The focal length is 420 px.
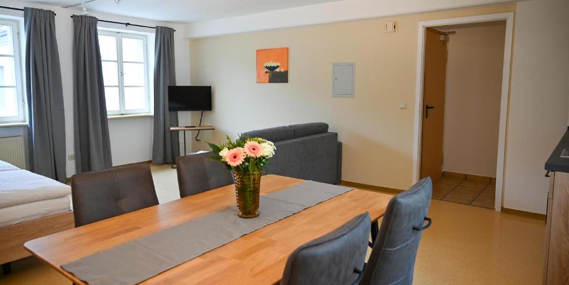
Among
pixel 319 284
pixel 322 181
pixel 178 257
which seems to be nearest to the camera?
pixel 319 284

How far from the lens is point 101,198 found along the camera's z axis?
7.07 feet

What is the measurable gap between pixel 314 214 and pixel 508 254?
90.4 inches

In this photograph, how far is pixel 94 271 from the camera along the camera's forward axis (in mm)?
1458

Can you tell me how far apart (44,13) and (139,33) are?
1.69 m

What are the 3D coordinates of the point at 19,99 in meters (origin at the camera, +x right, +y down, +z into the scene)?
(-3.64, -0.58, 5.73)

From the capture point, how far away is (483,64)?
6098 millimetres

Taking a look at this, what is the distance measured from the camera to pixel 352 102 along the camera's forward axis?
18.6 ft

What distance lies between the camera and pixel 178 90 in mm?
7191

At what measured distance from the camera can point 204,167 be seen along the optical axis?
265cm

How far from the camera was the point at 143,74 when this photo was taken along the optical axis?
7.33 m

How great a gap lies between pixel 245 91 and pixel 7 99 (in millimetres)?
3397

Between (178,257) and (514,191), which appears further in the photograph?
(514,191)

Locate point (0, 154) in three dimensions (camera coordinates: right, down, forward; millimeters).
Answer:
(-3717, 156, 5453)

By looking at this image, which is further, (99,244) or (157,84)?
(157,84)

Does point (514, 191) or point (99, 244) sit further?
point (514, 191)

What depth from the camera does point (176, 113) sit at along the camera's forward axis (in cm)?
752

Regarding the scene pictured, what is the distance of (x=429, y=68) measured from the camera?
5.41 meters

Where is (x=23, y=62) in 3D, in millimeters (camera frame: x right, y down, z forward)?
(-3566, -1088, 5688)

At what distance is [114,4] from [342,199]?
4860mm

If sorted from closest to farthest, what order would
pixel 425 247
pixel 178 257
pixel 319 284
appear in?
pixel 319 284
pixel 178 257
pixel 425 247

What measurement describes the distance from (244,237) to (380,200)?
3.09 ft

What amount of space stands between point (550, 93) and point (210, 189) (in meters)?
3.66
